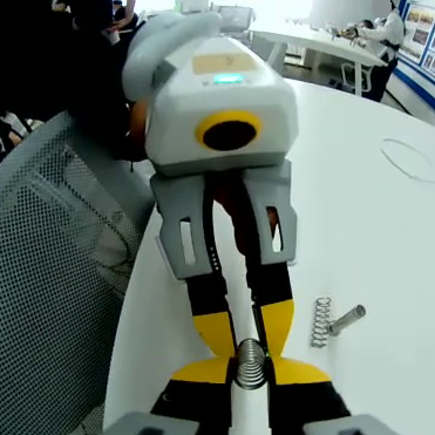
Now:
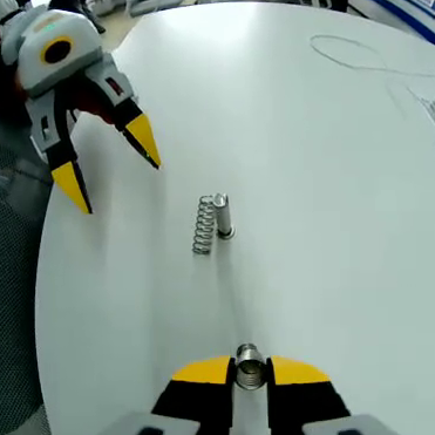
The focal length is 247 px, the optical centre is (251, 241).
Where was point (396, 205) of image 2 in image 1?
out of view
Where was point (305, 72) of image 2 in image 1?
[381, 180]
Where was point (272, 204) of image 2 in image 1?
[367, 308]
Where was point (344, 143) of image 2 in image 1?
[413, 257]
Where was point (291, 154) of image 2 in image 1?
[378, 264]
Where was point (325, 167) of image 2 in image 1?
[401, 278]
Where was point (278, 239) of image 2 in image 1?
[370, 338]
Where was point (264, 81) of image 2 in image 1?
[352, 186]
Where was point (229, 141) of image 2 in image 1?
[332, 244]
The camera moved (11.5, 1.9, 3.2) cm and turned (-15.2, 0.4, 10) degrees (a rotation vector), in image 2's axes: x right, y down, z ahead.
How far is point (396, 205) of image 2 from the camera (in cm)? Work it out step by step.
Match in image 1: out of view, so can't triangulate
Depth ≈ 23.8 cm
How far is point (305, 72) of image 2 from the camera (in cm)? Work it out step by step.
Match in image 1: (381, 180)
Lens distortion: too large to triangulate
Depth ≈ 31.2 cm
